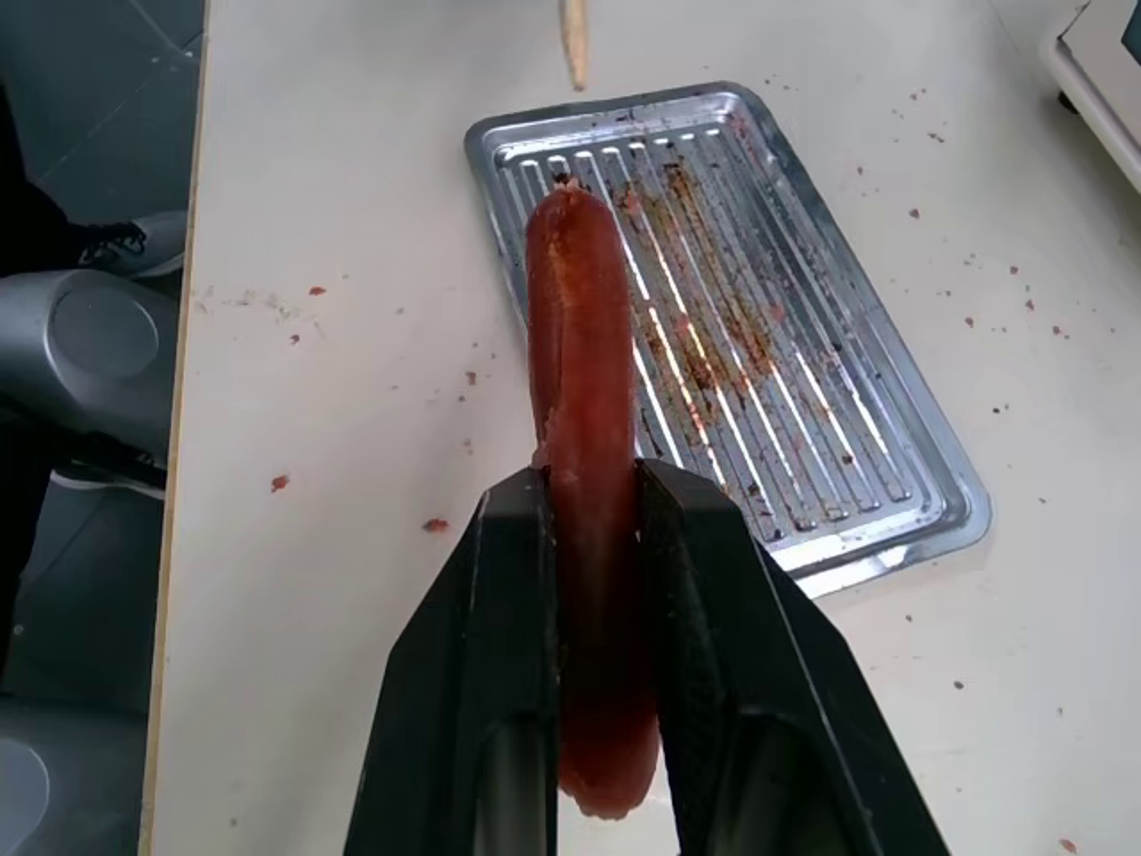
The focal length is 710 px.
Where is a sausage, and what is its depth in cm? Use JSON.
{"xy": [587, 535], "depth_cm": 8.7}
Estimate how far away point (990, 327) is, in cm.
28.3
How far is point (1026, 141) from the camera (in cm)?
32.8
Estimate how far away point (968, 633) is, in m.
0.231
